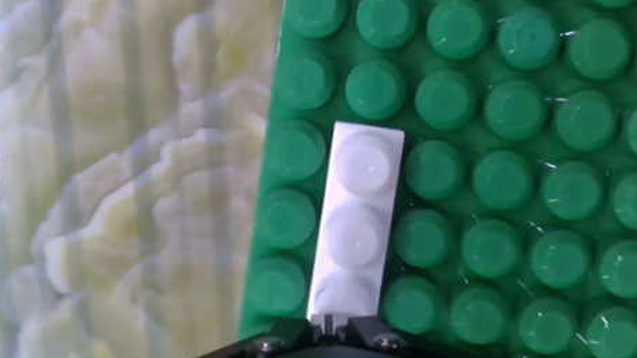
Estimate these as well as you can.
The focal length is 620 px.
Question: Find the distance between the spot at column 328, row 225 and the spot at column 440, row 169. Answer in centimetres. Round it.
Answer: 6 cm

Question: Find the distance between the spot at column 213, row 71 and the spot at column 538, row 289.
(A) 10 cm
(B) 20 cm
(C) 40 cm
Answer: B

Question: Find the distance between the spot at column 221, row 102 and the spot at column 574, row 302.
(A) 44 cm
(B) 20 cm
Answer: B

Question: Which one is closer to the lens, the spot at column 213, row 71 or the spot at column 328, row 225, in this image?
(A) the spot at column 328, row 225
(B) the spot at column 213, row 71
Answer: A

